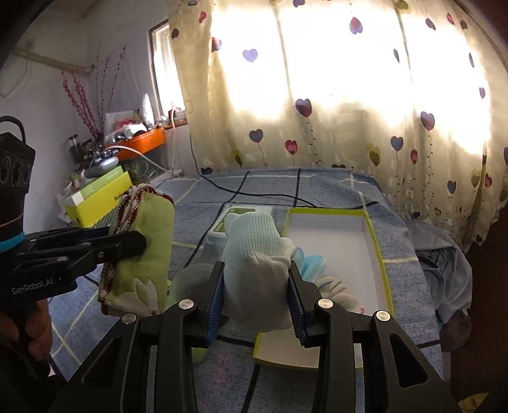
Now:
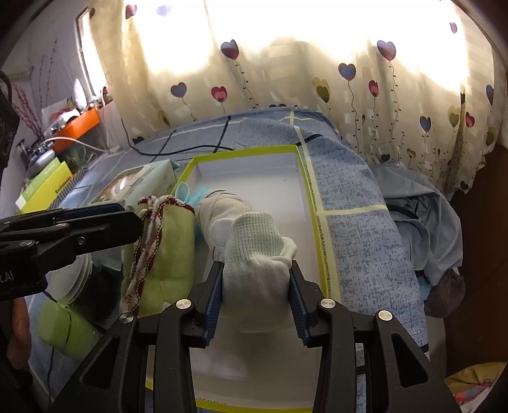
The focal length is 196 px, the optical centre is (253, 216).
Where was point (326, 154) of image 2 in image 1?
[380, 217]
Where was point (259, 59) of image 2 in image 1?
[330, 124]
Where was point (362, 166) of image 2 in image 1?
[404, 229]
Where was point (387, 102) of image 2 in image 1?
[423, 167]
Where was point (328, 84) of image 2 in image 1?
[379, 151]
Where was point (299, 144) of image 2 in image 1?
[361, 207]
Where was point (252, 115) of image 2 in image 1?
[319, 172]
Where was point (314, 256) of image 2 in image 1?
[380, 286]
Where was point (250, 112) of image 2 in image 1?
[317, 169]
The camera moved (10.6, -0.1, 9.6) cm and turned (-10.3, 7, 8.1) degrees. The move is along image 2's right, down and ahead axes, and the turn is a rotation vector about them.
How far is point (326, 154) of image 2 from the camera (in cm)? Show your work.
In image 1: (380, 217)
Lens distortion: too large to triangulate
Depth ≈ 26.9 cm
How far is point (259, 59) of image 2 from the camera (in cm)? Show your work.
In image 1: (330, 124)
Lens distortion: too large to triangulate
Depth ≈ 37.1 cm
